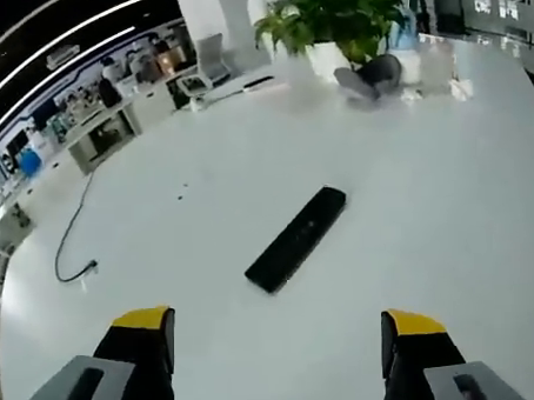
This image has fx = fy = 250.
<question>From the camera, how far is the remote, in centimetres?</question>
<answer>approx. 27.1 centimetres</answer>
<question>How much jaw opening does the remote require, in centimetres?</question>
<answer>approx. 4.1 centimetres</answer>
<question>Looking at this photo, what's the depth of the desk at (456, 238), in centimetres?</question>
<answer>approx. 21.5 centimetres</answer>
